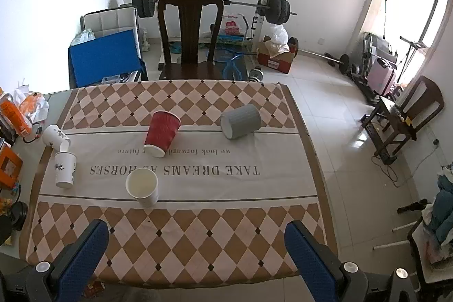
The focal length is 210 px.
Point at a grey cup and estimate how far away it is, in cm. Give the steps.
Pixel: (240, 125)
Endpoints: (236, 108), (245, 135)
Size in the image = √((245 - 236)² + (135 - 108)²) = 28 px
Physical size ≈ 8.2 cm
Depth = focal length × physical size / size in the image = 210 × 8.2 / 28 = 61.5 cm
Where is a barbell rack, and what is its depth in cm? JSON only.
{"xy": [266, 9], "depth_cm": 160.8}
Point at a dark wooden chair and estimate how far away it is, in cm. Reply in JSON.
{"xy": [189, 30], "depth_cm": 119.7}
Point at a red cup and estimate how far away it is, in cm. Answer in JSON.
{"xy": [161, 132], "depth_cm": 55.9}
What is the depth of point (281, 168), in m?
0.585
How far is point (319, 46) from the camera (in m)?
2.234
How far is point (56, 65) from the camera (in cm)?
93.8
